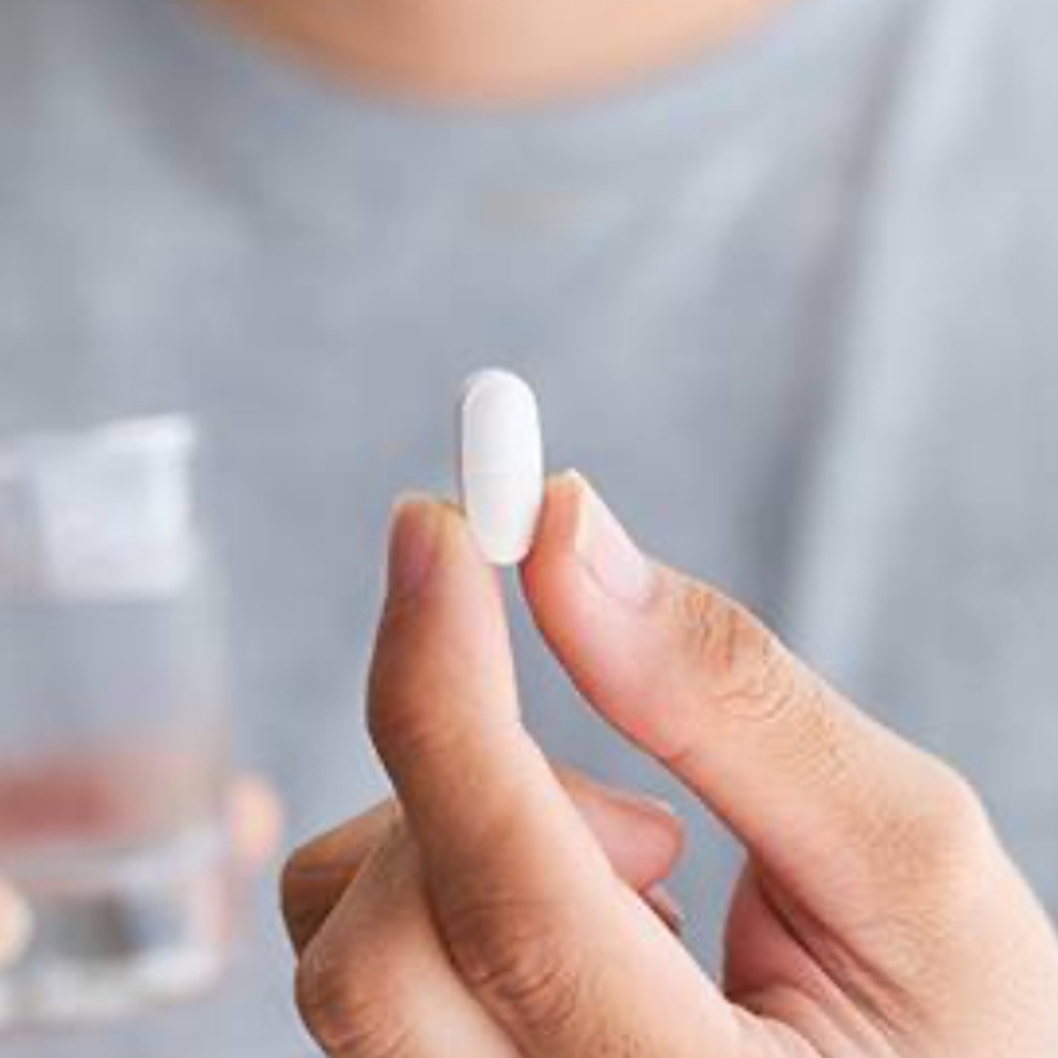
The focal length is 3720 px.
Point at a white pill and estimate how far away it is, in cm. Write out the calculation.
Pixel: (500, 464)
Opposite edges: (496, 369), (506, 565)
Span in the image = sqrt((506 - 496)^2 + (565 - 369)^2) = 196 px
Physical span: about 1.9 cm
Depth = focal length * physical span / span in the image = 3720 * 1.9 / 196 = 36.1 cm
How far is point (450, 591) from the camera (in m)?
0.353
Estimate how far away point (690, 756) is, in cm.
37.1
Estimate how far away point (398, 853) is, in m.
0.375
